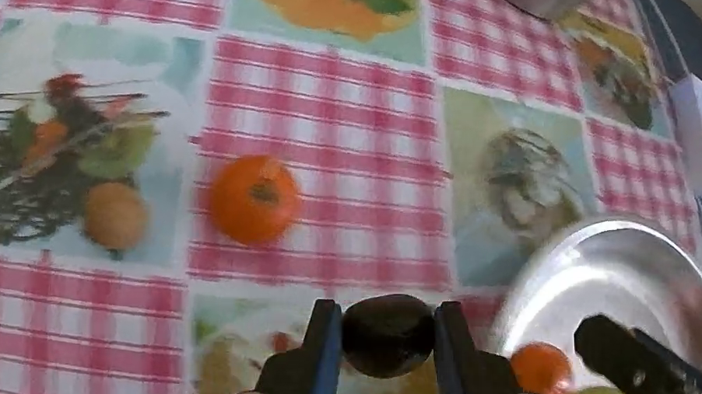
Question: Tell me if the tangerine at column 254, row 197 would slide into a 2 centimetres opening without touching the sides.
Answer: nope

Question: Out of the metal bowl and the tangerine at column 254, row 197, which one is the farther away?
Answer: the metal bowl

